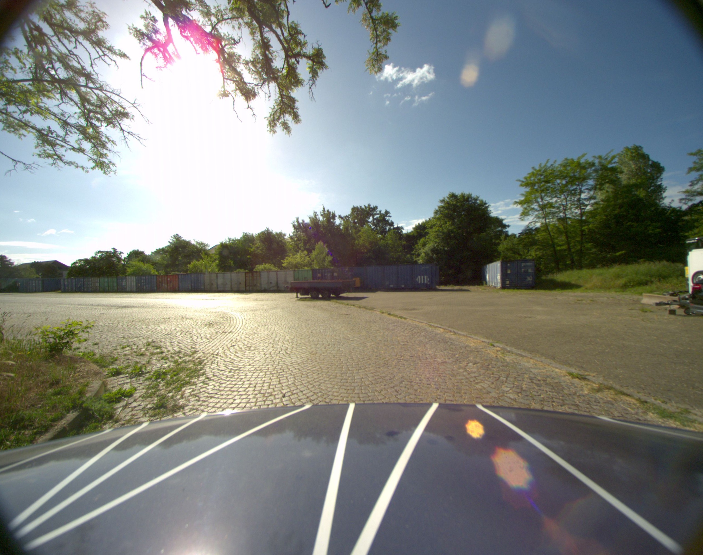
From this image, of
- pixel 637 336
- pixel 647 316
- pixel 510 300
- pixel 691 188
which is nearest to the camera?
pixel 637 336

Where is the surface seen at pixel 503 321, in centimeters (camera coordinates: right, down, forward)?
(543, 149, 890)

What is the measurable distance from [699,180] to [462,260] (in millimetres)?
23370

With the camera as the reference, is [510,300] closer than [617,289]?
Yes

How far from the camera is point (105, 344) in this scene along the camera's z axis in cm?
666

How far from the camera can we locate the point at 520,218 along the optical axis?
34.3 metres

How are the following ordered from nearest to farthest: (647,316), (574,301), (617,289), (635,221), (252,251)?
(647,316)
(574,301)
(617,289)
(635,221)
(252,251)

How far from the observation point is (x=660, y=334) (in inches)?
245

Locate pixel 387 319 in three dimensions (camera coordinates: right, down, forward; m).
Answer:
(1.42, 1.60, 9.99)

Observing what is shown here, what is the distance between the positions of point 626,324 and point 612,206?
27993 mm

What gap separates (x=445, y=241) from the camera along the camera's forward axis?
3568cm

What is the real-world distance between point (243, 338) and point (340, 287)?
11.5 m

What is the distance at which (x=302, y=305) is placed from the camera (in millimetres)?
15098

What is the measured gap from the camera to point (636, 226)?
82.2 ft

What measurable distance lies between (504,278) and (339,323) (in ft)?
61.8

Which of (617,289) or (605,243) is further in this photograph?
(605,243)

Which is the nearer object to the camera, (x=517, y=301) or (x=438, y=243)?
(x=517, y=301)

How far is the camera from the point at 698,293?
5.77 metres

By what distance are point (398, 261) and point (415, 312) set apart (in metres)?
39.2

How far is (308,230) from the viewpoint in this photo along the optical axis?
151 ft

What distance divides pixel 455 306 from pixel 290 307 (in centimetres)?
926

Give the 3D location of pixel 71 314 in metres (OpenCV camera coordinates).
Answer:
(-14.97, 1.82, 13.11)

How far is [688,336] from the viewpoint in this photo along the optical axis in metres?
5.95
